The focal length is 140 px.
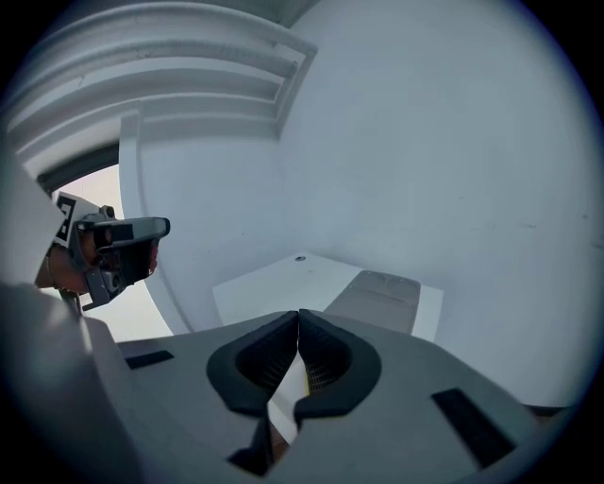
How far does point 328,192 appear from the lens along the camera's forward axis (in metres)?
0.74

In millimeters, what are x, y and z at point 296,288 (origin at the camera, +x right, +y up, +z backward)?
(-23, -199, -566)

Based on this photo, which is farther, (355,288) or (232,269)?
(232,269)

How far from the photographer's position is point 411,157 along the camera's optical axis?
1.337ft

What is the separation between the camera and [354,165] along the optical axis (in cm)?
59.3

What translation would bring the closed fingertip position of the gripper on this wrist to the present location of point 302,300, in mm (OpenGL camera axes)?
(7, -164, -386)

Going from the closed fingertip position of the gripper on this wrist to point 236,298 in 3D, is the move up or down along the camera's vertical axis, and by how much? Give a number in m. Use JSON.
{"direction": "down", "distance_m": 0.192}

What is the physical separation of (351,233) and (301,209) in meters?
0.39

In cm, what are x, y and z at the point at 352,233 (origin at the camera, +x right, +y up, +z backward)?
(25.5, 3.2, -70.5)

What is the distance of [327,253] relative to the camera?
87.6cm

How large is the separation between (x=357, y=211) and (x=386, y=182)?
0.19 meters

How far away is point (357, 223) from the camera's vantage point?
26.41 inches

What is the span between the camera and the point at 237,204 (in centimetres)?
84.0

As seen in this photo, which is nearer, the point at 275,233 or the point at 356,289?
the point at 356,289

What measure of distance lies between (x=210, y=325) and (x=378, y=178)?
4.241 feet

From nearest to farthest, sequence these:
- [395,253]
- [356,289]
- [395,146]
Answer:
1. [356,289]
2. [395,146]
3. [395,253]

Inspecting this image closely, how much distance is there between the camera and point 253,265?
37.39 inches

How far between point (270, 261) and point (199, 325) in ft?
2.20

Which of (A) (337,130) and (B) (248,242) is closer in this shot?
(A) (337,130)

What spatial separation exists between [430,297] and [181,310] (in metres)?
1.24

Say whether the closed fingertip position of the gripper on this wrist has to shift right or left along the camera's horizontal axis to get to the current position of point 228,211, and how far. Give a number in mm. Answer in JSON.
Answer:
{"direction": "left", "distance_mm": 446}

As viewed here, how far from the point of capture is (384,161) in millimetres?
487

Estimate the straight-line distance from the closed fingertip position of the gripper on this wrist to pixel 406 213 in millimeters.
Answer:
584

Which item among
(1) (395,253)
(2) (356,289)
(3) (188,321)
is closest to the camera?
(2) (356,289)

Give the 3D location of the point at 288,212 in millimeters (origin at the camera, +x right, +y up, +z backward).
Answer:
(-106, 210, -1054)

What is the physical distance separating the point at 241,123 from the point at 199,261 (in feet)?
3.06

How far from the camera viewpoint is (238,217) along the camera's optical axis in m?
0.85
